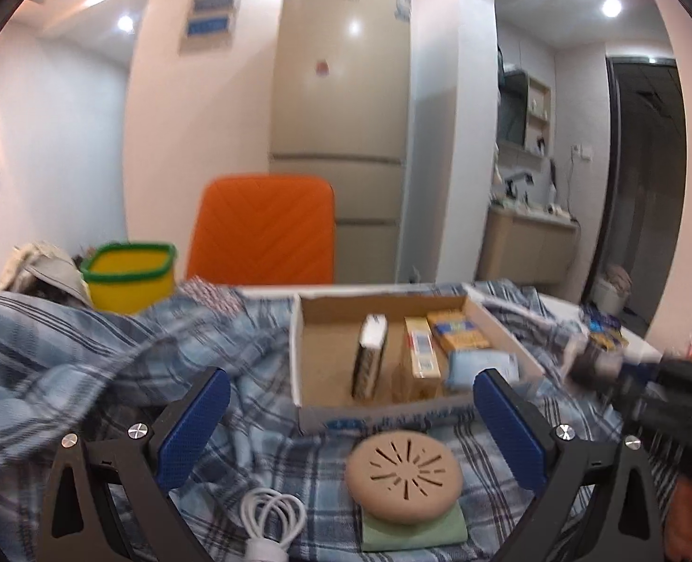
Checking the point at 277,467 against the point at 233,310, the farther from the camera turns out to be the point at 233,310.
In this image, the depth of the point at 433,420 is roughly 215 millimetres.
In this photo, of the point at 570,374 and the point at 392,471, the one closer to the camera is the point at 570,374.
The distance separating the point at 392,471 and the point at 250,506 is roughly 96 millimetres.
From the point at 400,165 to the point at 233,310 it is 906 millimetres.
